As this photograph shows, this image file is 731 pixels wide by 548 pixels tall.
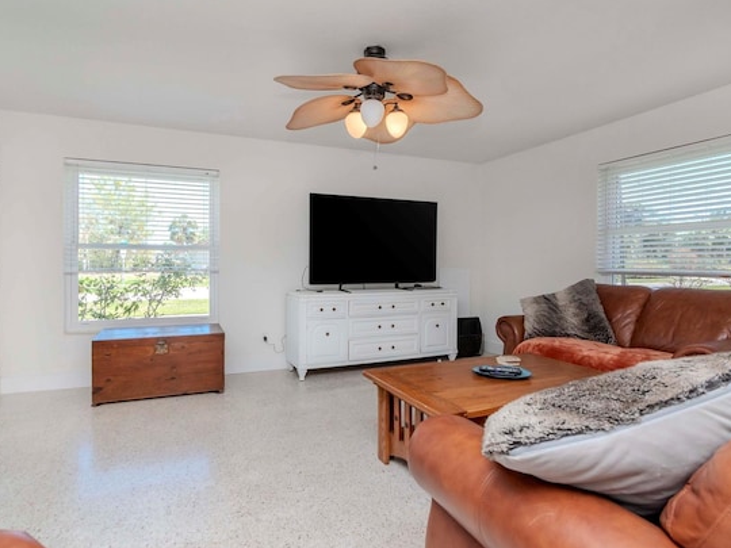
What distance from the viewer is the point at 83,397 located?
3.27m

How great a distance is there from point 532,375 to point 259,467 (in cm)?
151

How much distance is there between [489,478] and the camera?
2.89ft

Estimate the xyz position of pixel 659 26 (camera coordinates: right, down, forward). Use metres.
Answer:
(1.48, -1.25, 2.17)

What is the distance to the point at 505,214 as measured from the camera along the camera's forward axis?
4847mm

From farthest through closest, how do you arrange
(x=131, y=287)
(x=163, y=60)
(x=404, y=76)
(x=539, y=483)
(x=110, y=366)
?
(x=131, y=287), (x=110, y=366), (x=163, y=60), (x=404, y=76), (x=539, y=483)

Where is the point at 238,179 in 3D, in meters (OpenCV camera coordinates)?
(-1.21, -0.90, 4.05)

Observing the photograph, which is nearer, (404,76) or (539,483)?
(539,483)

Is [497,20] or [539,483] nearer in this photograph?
[539,483]

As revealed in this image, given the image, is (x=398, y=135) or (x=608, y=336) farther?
(x=608, y=336)

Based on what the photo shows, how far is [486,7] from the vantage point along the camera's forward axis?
1.99 metres

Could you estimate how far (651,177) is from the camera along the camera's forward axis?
346cm

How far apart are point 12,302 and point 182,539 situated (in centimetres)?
290

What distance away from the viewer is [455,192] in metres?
5.07

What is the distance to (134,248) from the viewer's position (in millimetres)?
3730

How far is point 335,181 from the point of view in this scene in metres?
4.44

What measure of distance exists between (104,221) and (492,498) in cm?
385

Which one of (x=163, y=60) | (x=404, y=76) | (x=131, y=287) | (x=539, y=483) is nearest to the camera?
(x=539, y=483)

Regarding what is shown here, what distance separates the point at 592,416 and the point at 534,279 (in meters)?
3.95

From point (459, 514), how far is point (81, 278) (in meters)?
3.76

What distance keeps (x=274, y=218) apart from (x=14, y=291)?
7.19 ft

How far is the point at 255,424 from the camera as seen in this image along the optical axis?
2753 mm

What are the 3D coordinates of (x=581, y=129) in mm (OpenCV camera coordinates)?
(1922, -1292, 3836)
